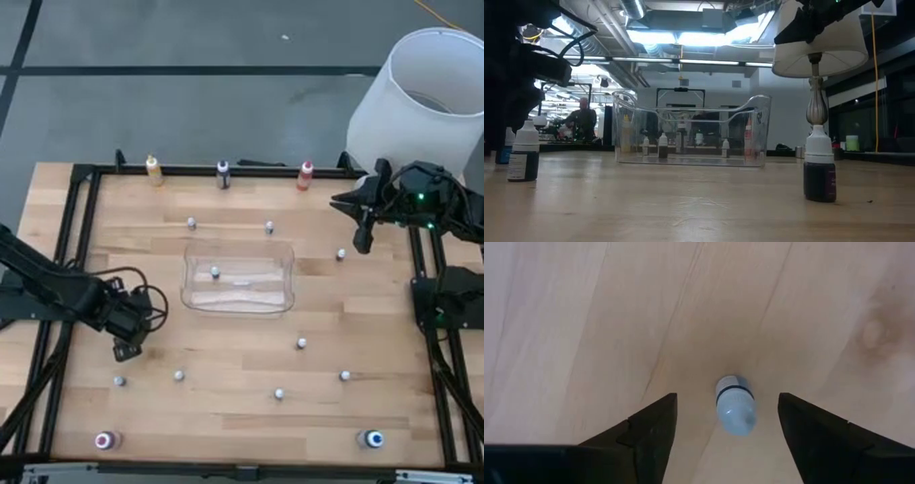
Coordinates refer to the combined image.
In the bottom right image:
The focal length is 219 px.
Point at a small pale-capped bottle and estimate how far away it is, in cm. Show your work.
Pixel: (735, 404)
Opposite edges: (716, 406), (755, 404)
Apparent size = √((755 - 716)² + (406 - 404)²) = 39 px
True size ≈ 1.9 cm
Distance from the camera = focal length × true size / apparent size = 219 × 1.9 / 39 = 10.7 cm
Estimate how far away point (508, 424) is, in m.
0.145
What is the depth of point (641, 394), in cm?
13.6
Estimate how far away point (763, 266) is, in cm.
11.9
